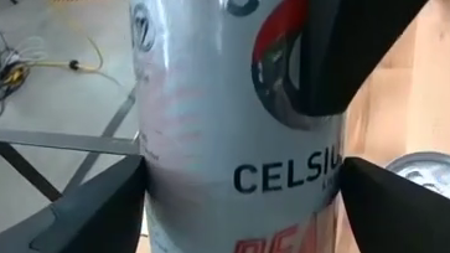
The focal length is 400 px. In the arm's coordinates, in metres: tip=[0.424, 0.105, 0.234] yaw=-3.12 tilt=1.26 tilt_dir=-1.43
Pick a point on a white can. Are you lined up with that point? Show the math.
White can: at (244, 159)
Where the gripper would land if lowered straight down: (245, 173)
Error right in the image ≈ 0.005 m
Error up in the image ≈ -0.013 m (as if seen from straight overhead; perspective puts the point's pixel above the landing spot)
Image right, in the arm's axes = (cos(yaw), sin(yaw)) = (cos(-3.12), sin(-3.12)) = (-1.000, -0.022)
Image up, in the arm's axes = (-sin(yaw), cos(yaw)) = (0.022, -1.000)
Move = error right × image right + error up × image up = 0.005 × (-1.000, -0.022) + (-0.013) × (0.022, -1.000) = (-0.005, 0.013) m
New position = tip + move = (0.424, 0.105) + (-0.005, 0.013) = (0.419, 0.118) m
Length of the move = √((-0.005)² + 0.013²) = 0.014 m
Lined up (within 0.02 m)? 0.014 < 0.02, so yes
